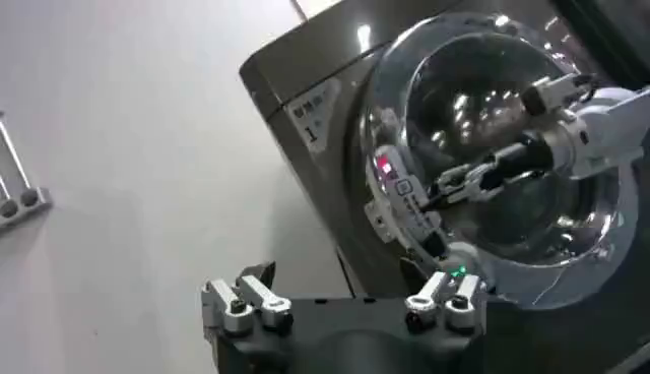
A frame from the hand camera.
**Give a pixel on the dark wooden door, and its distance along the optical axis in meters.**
I can't spot any dark wooden door.

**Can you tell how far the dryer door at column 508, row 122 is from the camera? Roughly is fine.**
Close to 0.6 meters.

